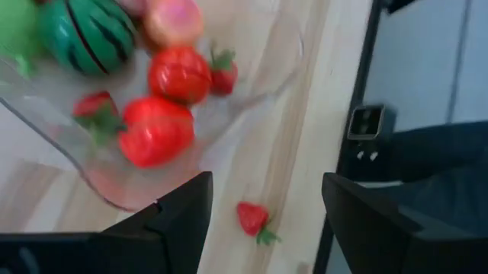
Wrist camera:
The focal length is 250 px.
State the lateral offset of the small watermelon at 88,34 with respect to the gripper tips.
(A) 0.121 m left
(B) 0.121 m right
A
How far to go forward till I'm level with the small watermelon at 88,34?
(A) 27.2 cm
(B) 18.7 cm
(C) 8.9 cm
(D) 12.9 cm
C
